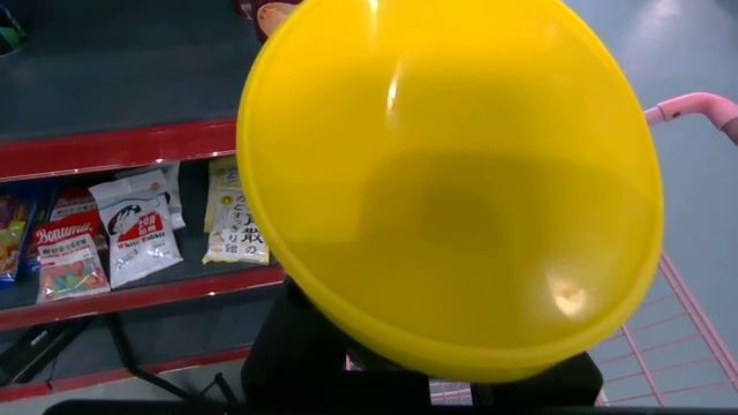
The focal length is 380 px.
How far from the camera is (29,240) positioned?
0.770m

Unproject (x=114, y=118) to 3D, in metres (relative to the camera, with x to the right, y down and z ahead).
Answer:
(-0.272, -0.102, 0.405)

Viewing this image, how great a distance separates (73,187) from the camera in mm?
849

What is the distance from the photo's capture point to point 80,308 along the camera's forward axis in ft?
2.460

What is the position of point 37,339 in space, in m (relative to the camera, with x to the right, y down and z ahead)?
(-0.906, 0.347, 1.044)

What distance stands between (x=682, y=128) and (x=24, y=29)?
2.215 meters

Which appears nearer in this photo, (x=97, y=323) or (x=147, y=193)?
(x=147, y=193)

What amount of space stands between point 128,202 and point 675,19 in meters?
2.963

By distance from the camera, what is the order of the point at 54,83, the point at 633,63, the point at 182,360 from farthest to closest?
the point at 633,63 > the point at 182,360 > the point at 54,83

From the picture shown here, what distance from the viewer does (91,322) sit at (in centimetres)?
110.1

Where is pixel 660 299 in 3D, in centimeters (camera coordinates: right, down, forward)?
(100.0, 29.4, 128.7)

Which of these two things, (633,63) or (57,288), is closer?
(57,288)

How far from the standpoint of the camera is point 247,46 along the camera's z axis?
0.478 metres

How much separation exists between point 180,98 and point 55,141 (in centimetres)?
13.0

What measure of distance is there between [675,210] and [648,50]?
3.617ft

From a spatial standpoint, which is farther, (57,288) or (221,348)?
(221,348)

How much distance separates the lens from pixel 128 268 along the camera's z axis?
74.9 centimetres

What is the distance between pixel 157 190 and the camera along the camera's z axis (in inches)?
31.48

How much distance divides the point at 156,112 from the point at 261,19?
6.18 inches

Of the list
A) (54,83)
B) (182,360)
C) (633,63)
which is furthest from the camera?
(633,63)

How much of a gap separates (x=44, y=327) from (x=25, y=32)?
0.924m

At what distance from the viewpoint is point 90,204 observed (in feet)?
2.623

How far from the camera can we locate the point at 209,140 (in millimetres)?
418
